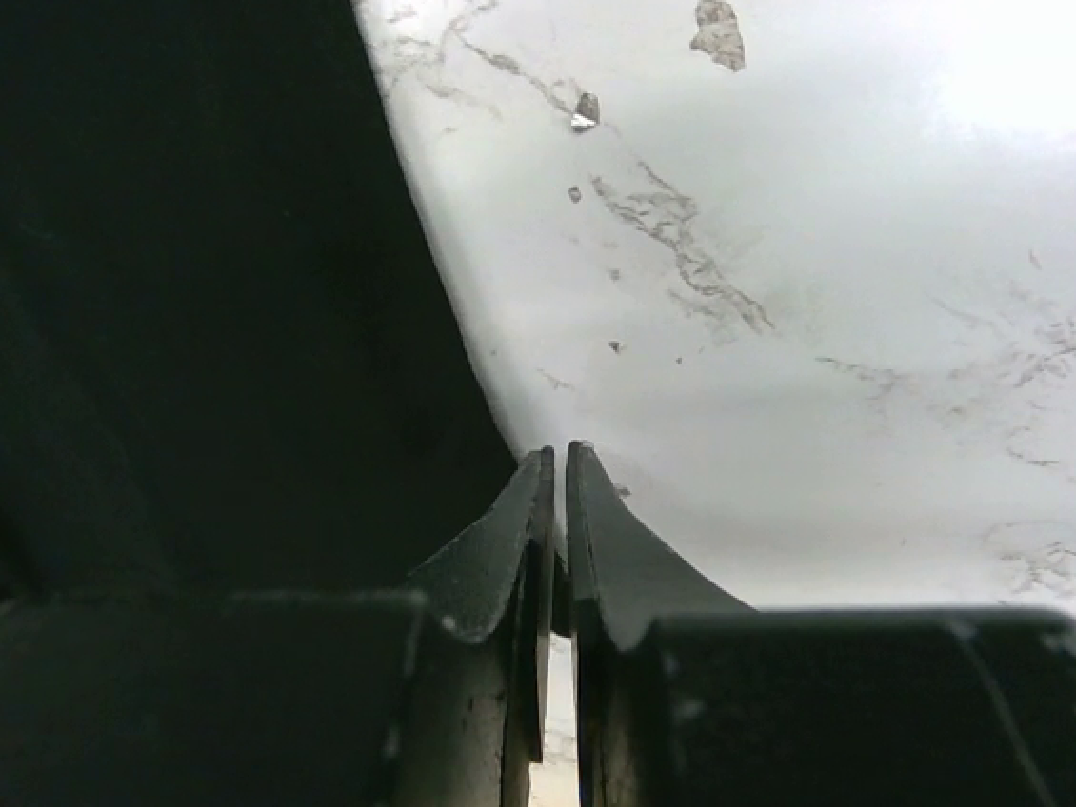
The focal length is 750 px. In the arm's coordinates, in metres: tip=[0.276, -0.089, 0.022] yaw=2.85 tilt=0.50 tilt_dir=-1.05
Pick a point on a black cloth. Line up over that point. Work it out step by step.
Black cloth: pixel (216, 389)
Where the gripper would land: (581, 429)
Error right in the image ≈ -0.093 m
Error up in the image ≈ -0.005 m, ignoring height (the point only appears above the landing spot because of the viewpoint)
Image right, in the arm's axes = (cos(yaw), sin(yaw)) = (cos(2.85), sin(2.85)) = (-0.958, 0.287)
Image up, in the arm's axes = (-sin(yaw), cos(yaw)) = (-0.287, -0.958)
Move = error right × image right + error up × image up = -0.093 × (-0.958, 0.287) + (-0.005) × (-0.287, -0.958) = (0.091, -0.022) m
New position = tip + move = (0.276, -0.089) + (0.091, -0.022) = (0.367, -0.111) m
Length of the move = √(0.091² + (-0.022)²) = 0.094 m
Lined up already (within 0.02 m)? 0.094 ≥ 0.02, so no
